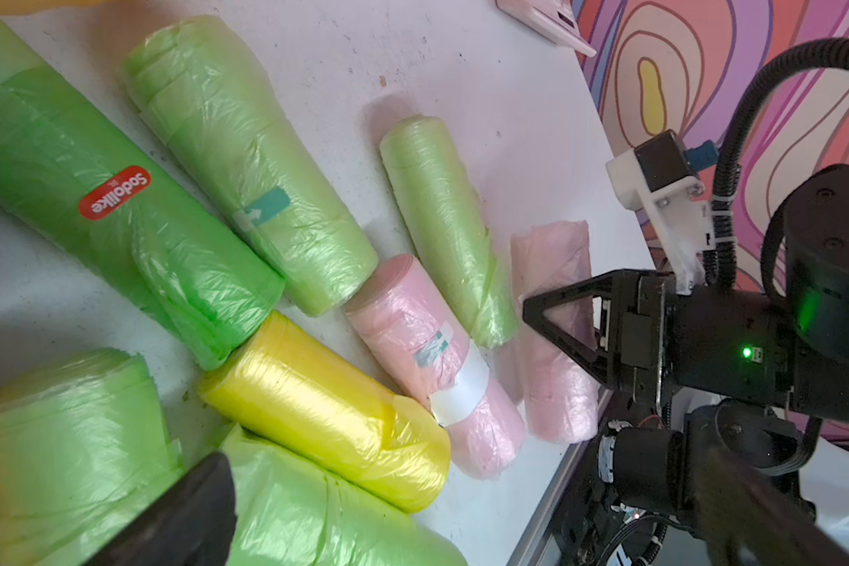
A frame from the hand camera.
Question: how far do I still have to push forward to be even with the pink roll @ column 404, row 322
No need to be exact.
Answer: Around 0.14 metres to go.

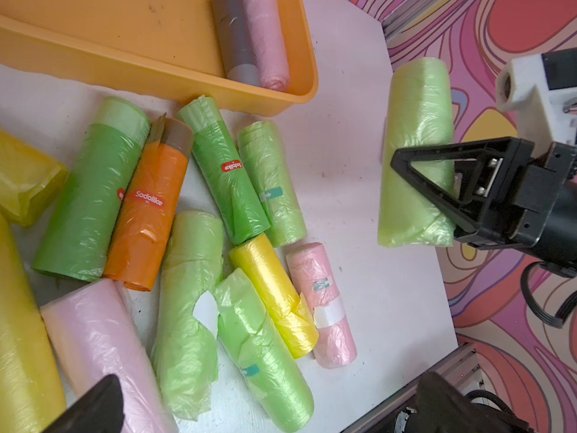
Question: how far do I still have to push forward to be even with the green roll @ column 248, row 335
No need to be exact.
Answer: Around 0.14 metres to go.

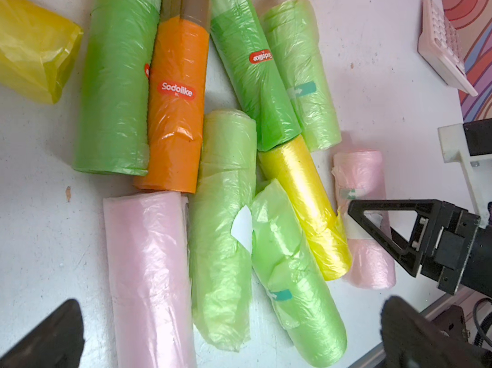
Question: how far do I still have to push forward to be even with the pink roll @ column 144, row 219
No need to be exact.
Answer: Around 0.08 metres to go.

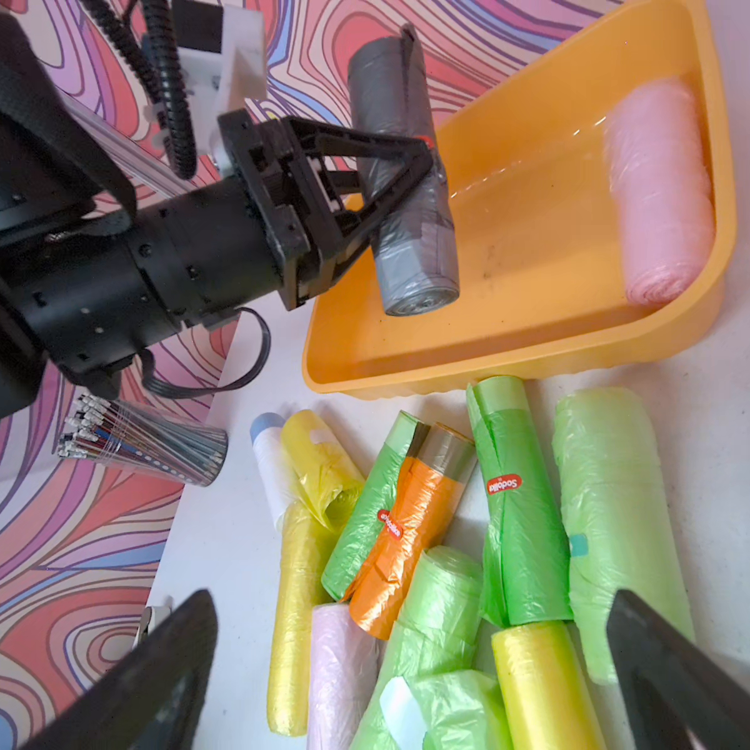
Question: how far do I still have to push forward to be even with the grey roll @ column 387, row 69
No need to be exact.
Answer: Around 0.23 metres to go.

